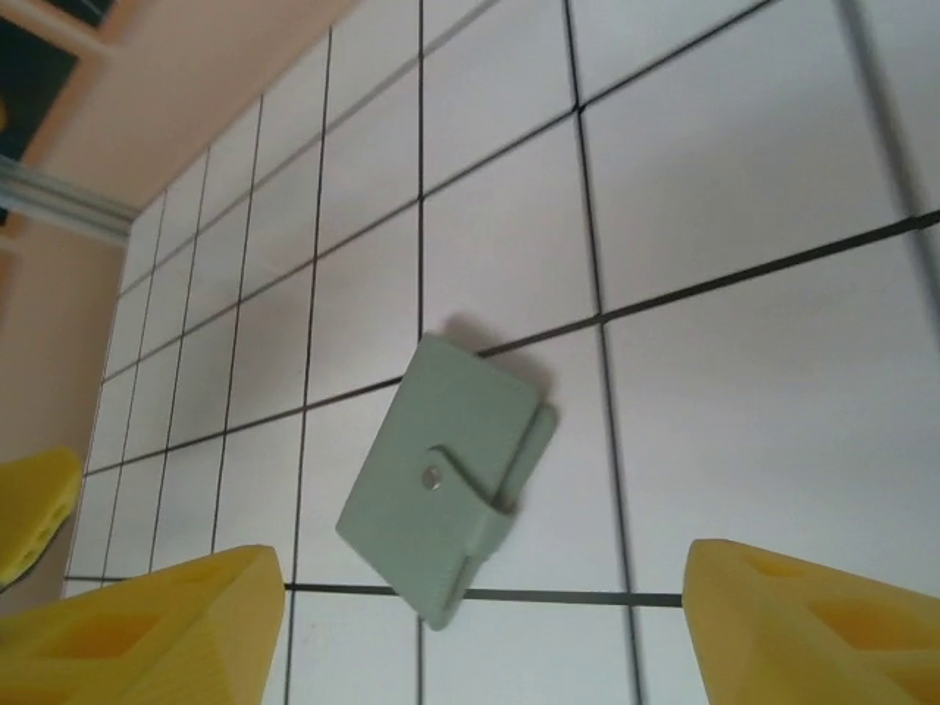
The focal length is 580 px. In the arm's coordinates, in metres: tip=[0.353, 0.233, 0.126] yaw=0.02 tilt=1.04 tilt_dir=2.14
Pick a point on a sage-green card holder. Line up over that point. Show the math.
Sage-green card holder: pixel (464, 432)
Going straight down, the gripper lands at: (738, 572)
Offset right in the picture ≈ -0.095 m
Offset up in the picture ≈ 0.058 m
Picture right, in the arm's axes = (cos(yaw), sin(yaw)) = (cos(0.02), sin(0.02)) = (1.000, 0.020)
Picture up, in the arm's axes = (-sin(yaw), cos(yaw)) = (-0.020, 1.000)
Move = offset right × picture right + offset up × picture up = -0.095 × (1.000, 0.020) + 0.058 × (-0.020, 1.000) = (-0.096, 0.056) m
Goal = tip + move = (0.353, 0.233) + (-0.096, 0.056) = (0.257, 0.289) m
Length of the move = √((-0.096)² + 0.056²) = 0.111 m
Lined up to begin with (within 0.02 m)? 0.111 ≥ 0.02, so no
